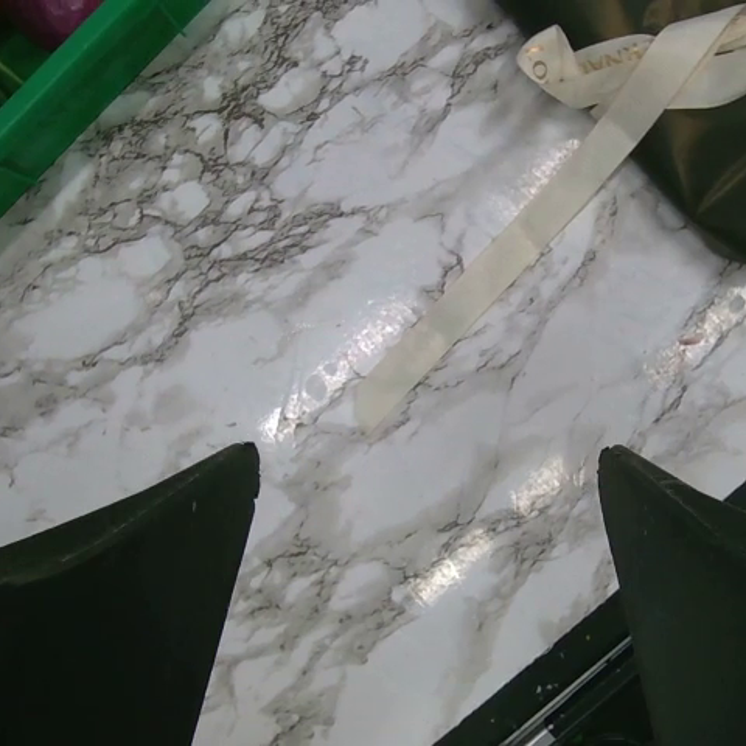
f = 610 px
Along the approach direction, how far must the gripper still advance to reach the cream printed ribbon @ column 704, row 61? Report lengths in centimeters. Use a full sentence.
Along the gripper's pointing direction, the cream printed ribbon @ column 704, row 61 lies ahead of the fingertips by 24.6 centimeters.
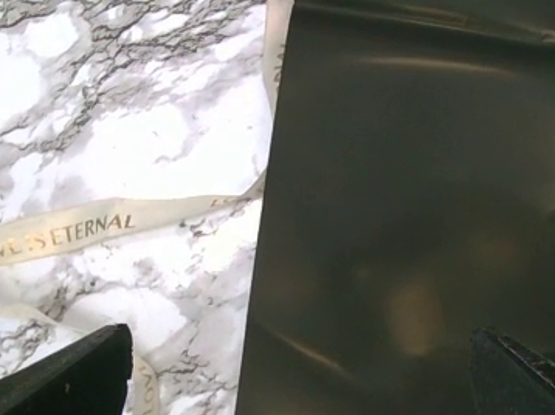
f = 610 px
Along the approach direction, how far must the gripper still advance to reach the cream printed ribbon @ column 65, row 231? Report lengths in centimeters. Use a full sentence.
Along the gripper's pointing direction, the cream printed ribbon @ column 65, row 231 lies ahead of the fingertips by 16.1 centimeters.
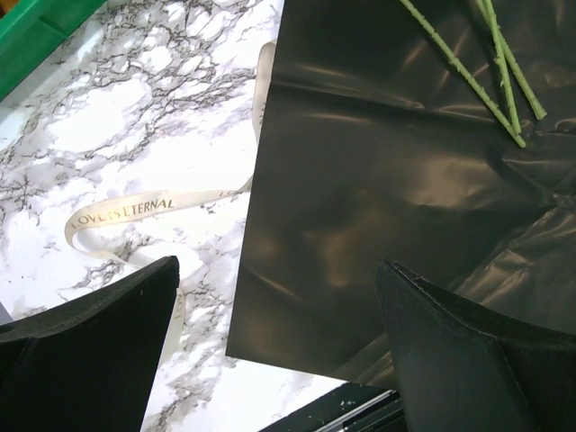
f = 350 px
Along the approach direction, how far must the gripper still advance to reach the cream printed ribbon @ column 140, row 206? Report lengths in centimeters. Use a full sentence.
Along the gripper's pointing direction, the cream printed ribbon @ column 140, row 206 lies ahead of the fingertips by 15.2 centimeters.
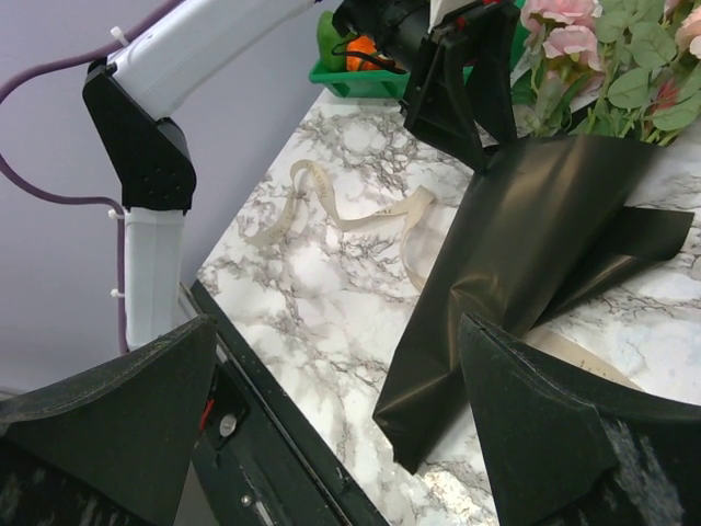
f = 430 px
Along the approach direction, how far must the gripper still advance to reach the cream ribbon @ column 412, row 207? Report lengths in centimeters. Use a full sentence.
Along the gripper's pointing direction, the cream ribbon @ column 412, row 207 lies ahead of the fingertips by 31.6 centimeters.
